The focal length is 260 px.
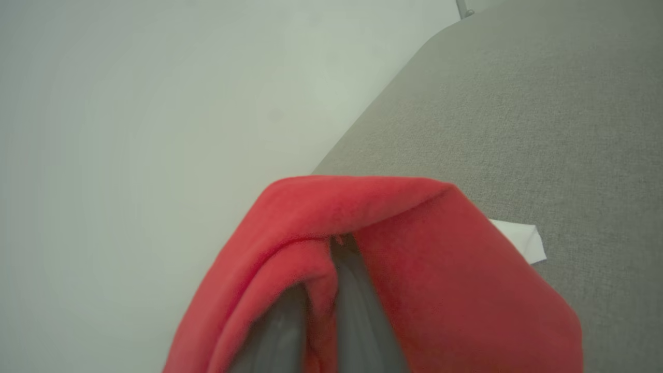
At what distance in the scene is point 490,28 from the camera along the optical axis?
440mm

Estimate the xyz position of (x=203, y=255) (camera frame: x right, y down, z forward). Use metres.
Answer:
(-0.212, 0.079, 0.406)

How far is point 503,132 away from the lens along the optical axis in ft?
0.81

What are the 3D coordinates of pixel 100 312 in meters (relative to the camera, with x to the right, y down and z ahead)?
(-0.320, 0.145, 0.325)

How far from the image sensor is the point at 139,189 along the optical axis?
0.34 metres

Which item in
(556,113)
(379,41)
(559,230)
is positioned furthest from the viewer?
(379,41)

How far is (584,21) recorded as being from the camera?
0.30 metres

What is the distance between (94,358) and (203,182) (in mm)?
290

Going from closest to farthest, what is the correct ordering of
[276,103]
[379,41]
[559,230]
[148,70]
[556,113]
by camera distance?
1. [559,230]
2. [556,113]
3. [148,70]
4. [276,103]
5. [379,41]

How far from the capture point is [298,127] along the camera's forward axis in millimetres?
477

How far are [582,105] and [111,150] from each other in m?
0.53

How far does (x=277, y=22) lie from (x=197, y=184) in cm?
29.9

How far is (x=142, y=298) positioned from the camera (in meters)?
0.36

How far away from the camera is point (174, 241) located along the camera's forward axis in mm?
374

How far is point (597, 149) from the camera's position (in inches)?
7.55

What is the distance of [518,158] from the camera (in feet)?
0.73

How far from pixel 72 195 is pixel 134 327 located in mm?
203

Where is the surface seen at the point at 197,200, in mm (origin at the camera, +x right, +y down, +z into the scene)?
(-212, -10, 387)

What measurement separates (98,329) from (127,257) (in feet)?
0.35

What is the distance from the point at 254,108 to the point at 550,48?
1.393 ft

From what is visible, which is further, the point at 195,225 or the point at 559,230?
the point at 195,225

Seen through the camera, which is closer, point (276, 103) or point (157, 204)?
point (157, 204)

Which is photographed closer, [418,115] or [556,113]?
[556,113]
